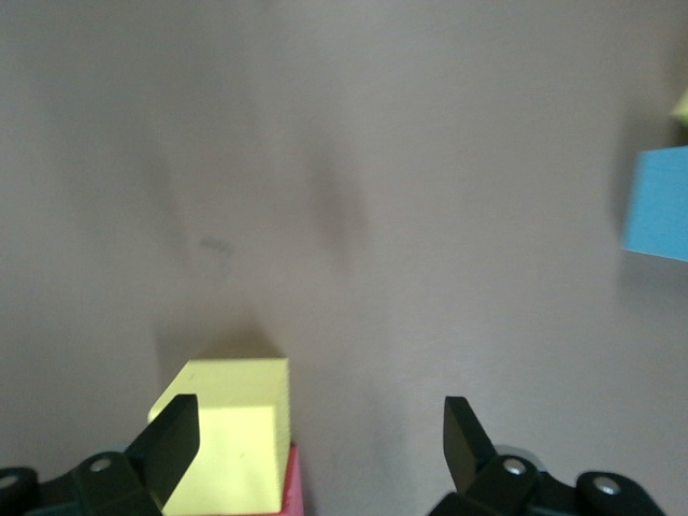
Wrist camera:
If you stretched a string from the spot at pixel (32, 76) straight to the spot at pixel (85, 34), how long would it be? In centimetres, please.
3.8
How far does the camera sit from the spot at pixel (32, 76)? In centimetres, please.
22.9
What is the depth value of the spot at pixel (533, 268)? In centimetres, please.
25.8
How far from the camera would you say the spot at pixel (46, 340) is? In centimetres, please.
25.4
